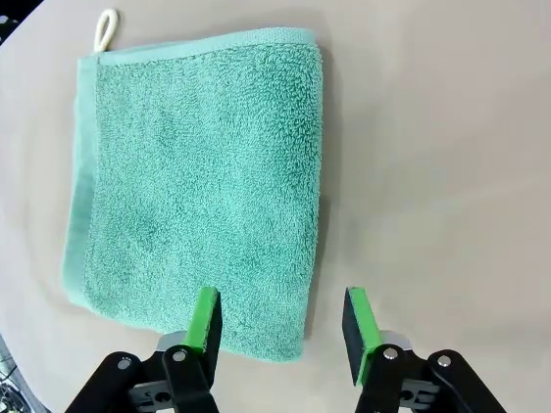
[request] how much deeper in the frame is point (40, 232) than point (486, 117)
Report lengths in inches. Just the number.
[reply] 7.2
[request] Tell me if point (387, 399) is farther away than point (333, 303).
[reply] nope
[request] Of point (74, 334) and point (185, 177), which has the smaller depth?
[reply] point (185, 177)
[request] Please report the distance between the lens and point (170, 216). Report lengths in inches. Just the number.
[reply] 8.1
[request] How far apart, point to point, are point (387, 399) and point (486, 117) (inches)? Just the number.
[reply] 4.9
[request] How far does point (40, 232) sit from point (333, 303) (inches)? Just the number.
[reply] 12.2
